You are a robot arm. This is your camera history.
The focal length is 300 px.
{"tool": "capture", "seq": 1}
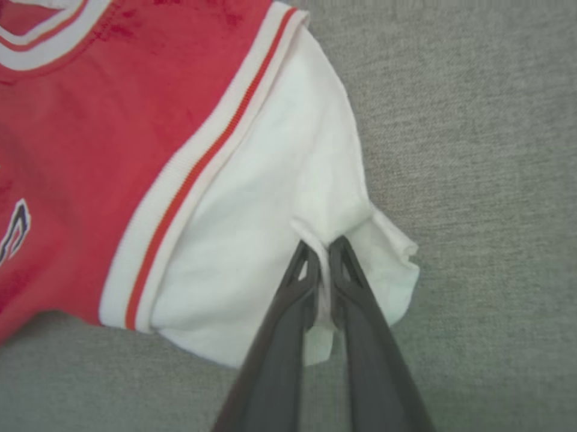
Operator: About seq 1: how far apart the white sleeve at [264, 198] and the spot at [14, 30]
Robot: about 17.4 cm
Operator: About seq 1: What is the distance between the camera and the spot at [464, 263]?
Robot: about 9.4 cm
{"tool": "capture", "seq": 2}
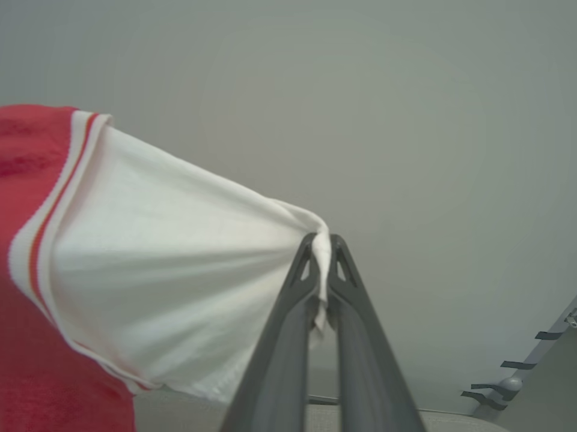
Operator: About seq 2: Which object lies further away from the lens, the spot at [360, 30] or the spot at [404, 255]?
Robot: the spot at [404, 255]
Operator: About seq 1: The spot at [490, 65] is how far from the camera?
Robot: about 9.3 cm
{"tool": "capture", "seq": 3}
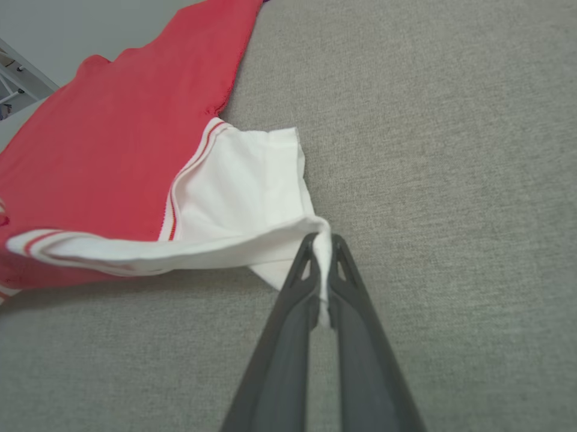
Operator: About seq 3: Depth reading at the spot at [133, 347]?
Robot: about 16.8 cm
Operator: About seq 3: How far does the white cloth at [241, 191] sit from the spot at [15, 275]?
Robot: about 16.7 cm
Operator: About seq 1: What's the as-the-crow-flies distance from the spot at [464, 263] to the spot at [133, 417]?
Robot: about 15.5 cm
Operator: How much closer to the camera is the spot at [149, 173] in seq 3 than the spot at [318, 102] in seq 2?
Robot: 10.8 cm
